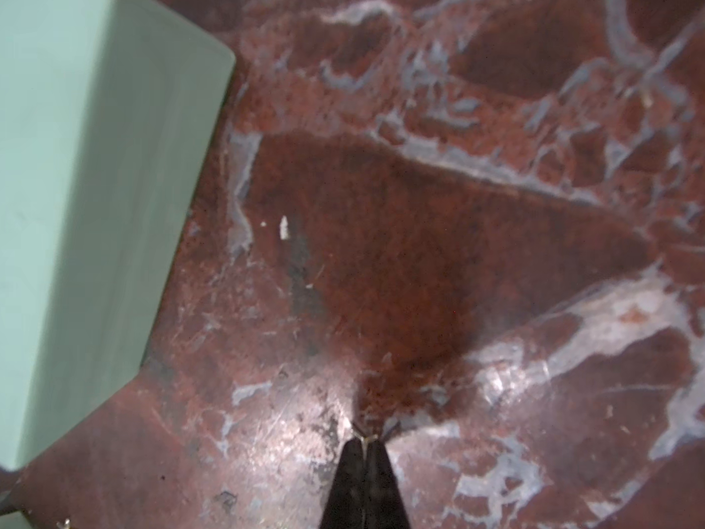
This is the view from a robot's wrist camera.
### Okay, how far behind the point at (397,147) does the point at (194,452) sit? [meters] No need to be exact. Return JSON.
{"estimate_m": 0.03}

### Compute the depth of the point at (654,165) in camera coordinates. [meters] No need to be exact. Return JSON.
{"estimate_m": 0.07}

### How long would a straight line from the point at (273,252) to the point at (436,183) be? [meters] No need to be exact. Return JSON.
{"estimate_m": 0.04}

### what depth is the point at (273,145) at
[meters] No need to be exact. Return JSON.
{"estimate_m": 0.08}

### How far does the point at (273,252) lie from the point of view of this shot? [meters] No need to be exact. Return JSON.
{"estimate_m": 0.09}

### Using depth, how far is the point at (194,452) from the point at (273,145)? [meters] No need to be exact. Return JSON.
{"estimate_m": 0.10}

